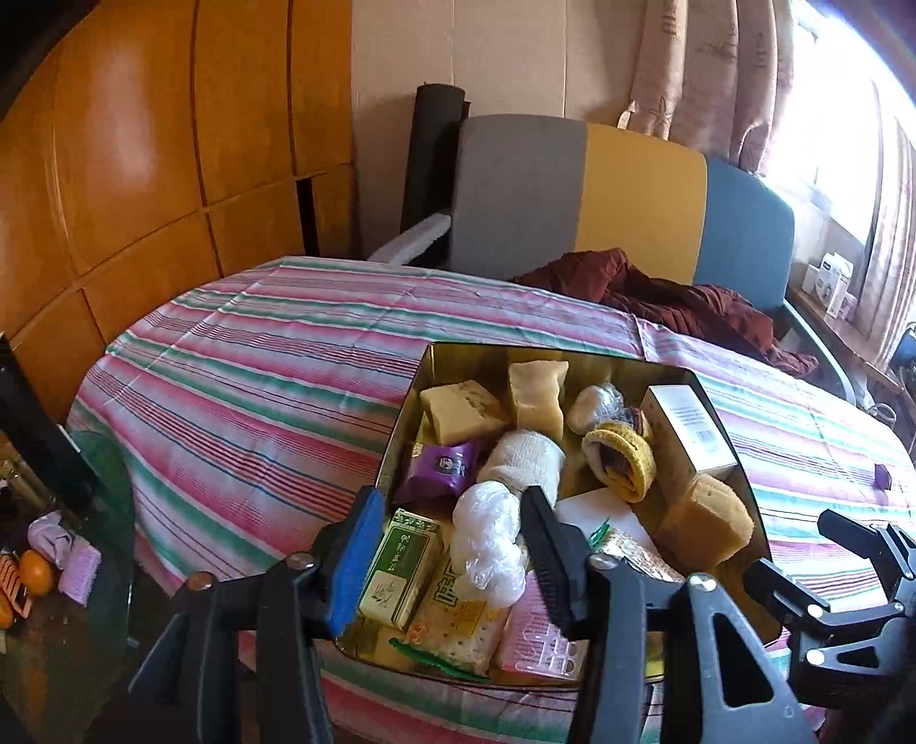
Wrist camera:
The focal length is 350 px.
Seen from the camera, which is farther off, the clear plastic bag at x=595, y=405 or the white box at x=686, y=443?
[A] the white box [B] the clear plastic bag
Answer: B
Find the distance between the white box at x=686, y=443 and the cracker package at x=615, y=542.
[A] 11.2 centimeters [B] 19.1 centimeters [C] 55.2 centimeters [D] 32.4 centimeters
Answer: A
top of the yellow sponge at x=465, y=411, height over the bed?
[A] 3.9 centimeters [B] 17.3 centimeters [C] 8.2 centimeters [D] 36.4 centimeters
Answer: A
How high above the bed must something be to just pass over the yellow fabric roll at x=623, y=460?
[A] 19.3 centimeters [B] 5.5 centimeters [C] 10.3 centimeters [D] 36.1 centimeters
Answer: B
